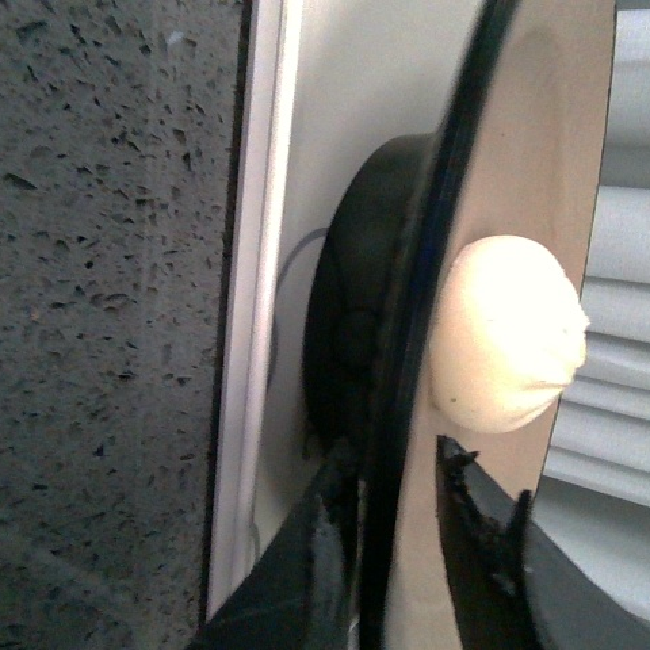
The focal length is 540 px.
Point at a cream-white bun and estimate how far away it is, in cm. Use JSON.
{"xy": [511, 321], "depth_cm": 13.7}
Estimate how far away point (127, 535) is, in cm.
10.2
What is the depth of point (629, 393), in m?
0.355
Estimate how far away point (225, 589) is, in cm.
11.6
